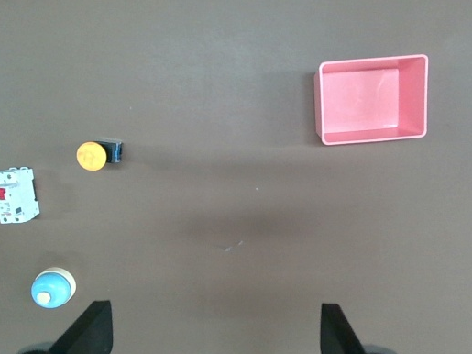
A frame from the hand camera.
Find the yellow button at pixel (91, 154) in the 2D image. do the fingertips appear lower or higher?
lower
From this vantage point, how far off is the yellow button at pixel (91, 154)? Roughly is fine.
roughly 19 inches
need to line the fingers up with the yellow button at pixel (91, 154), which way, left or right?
left
